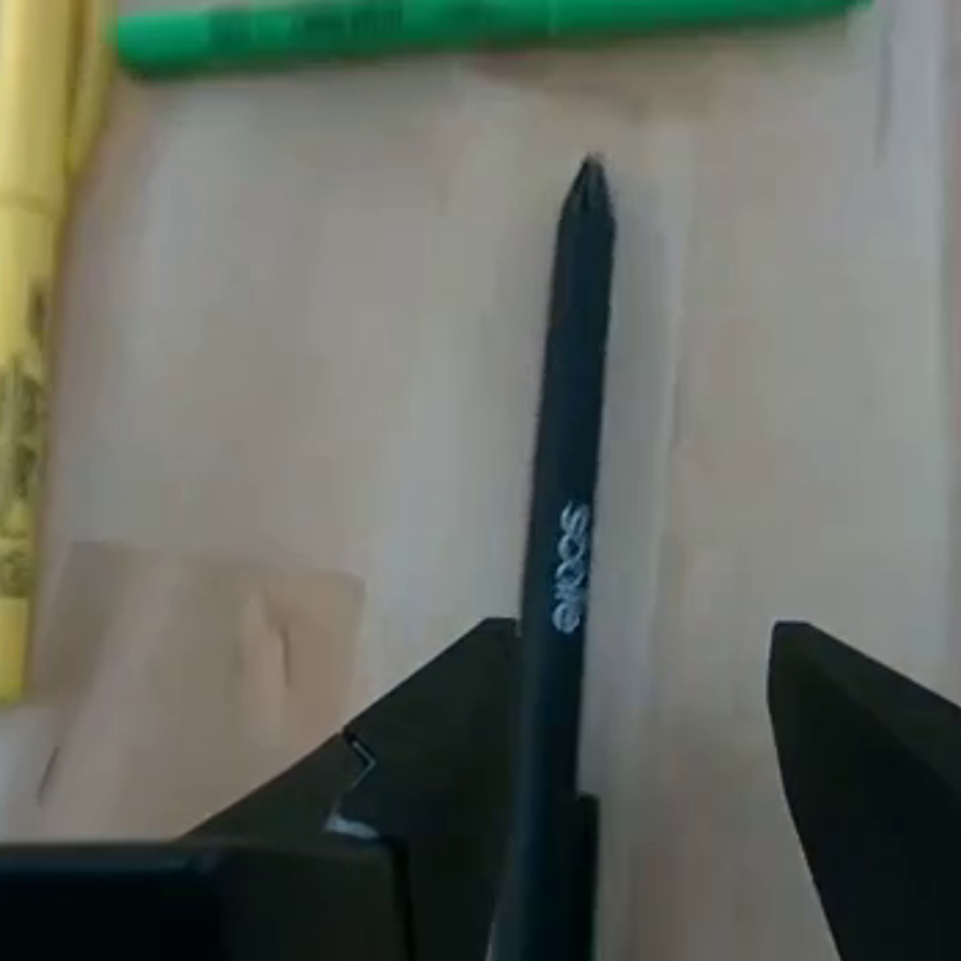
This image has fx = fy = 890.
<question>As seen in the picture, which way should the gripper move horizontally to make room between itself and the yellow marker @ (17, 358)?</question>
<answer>right</answer>
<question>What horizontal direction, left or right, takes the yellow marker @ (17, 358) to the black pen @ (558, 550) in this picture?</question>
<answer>right</answer>
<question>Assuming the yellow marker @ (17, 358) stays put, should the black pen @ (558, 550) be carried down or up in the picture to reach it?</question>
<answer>up</answer>
